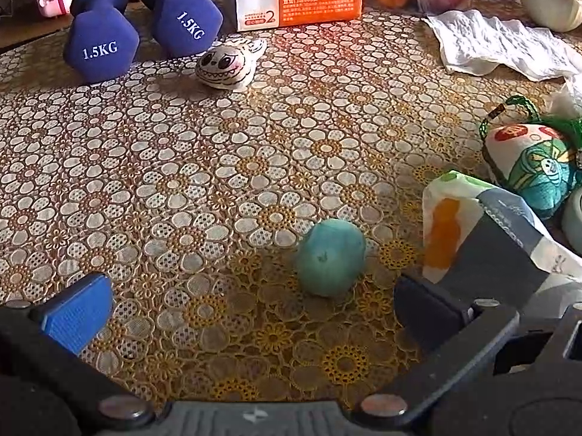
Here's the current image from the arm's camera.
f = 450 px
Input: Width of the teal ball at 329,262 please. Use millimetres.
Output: Something like 30 mm.
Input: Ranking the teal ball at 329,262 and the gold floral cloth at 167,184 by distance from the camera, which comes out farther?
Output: The gold floral cloth lies farther out.
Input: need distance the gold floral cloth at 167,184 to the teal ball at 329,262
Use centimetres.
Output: Close to 11.6 cm.
